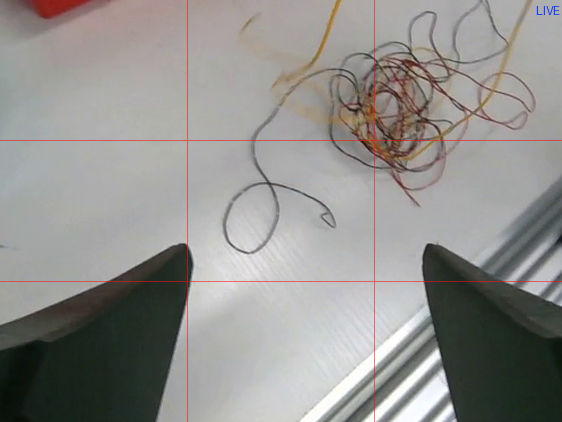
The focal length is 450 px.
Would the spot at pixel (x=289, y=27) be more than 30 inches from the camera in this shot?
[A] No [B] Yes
A
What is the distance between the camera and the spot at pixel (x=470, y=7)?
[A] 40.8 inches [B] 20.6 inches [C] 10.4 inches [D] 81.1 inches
B
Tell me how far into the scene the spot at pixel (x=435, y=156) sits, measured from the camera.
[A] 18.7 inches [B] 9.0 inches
A
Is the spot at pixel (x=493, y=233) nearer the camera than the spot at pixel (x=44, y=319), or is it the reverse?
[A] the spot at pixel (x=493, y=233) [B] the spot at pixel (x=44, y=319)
B
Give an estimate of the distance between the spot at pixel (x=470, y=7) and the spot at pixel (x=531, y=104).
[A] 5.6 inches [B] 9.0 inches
A
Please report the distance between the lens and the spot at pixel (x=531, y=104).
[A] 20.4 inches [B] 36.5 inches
A
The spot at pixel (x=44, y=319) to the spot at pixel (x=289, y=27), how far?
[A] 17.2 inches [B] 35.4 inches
A
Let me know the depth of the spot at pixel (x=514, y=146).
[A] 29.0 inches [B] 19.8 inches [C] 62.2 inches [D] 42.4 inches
B
